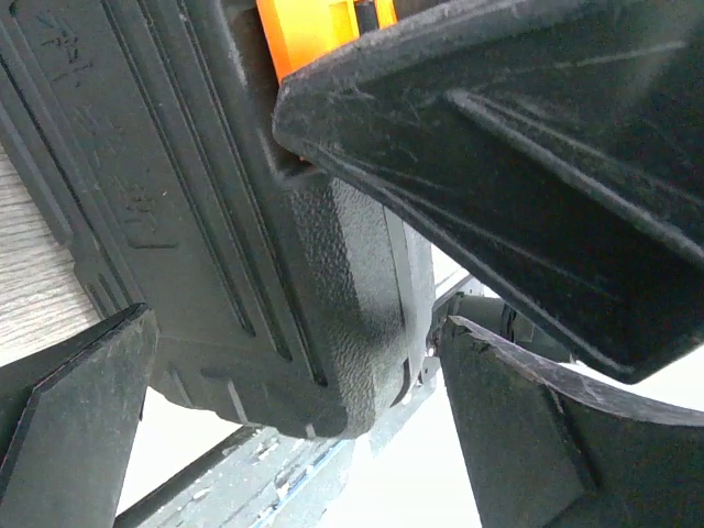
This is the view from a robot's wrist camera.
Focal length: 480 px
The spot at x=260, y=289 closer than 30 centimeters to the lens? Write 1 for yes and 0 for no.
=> 1
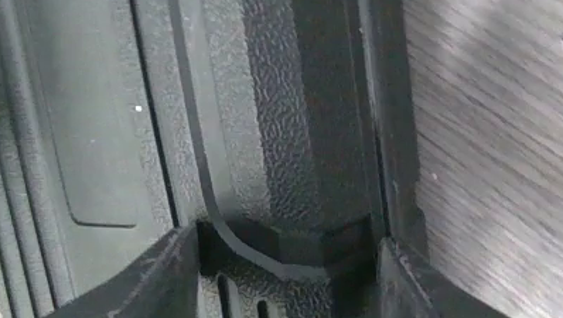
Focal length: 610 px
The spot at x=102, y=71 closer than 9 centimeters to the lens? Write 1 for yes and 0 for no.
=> 0
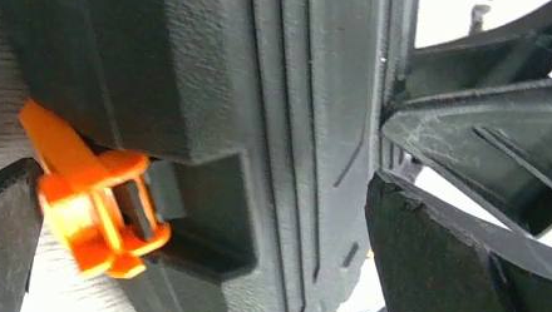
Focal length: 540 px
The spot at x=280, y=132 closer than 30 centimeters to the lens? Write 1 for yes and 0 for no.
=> 1
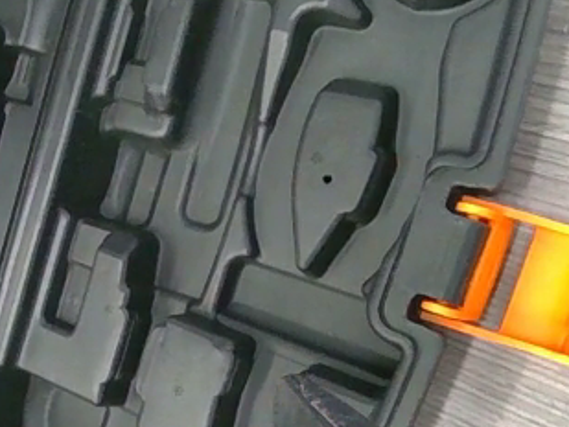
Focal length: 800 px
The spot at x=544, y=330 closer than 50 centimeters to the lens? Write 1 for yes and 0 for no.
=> 1
